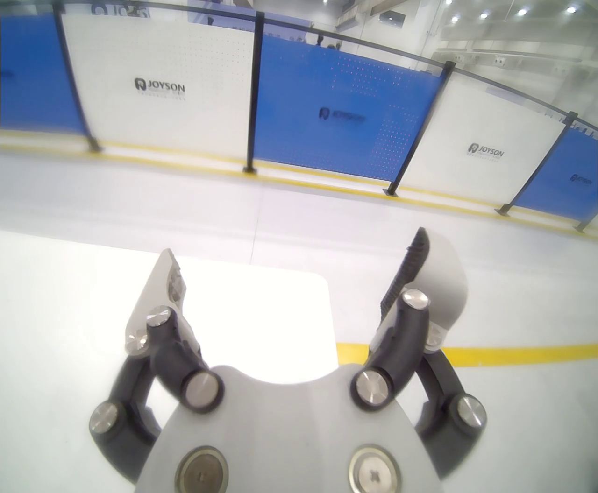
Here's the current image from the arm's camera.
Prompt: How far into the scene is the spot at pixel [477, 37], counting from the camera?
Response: Approx. 161.2 cm.

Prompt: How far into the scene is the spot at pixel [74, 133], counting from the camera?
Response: Approx. 197.8 cm.

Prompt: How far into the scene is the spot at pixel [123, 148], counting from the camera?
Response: Approx. 205.6 cm.

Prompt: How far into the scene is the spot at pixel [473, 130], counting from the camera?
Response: Approx. 196.2 cm.

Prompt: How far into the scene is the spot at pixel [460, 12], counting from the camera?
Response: Approx. 151.7 cm.

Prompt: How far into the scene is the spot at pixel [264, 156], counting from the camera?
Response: Approx. 210.1 cm.

